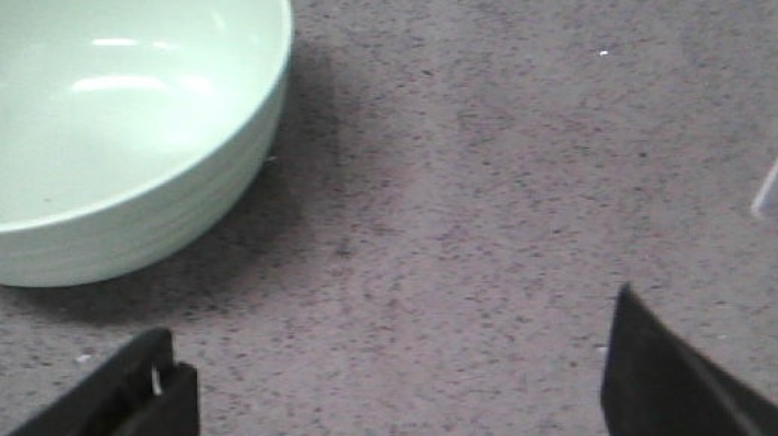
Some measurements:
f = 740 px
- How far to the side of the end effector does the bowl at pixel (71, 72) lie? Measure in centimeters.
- 16.3 cm left
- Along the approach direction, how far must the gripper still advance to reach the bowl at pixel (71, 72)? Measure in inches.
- 10.8 in
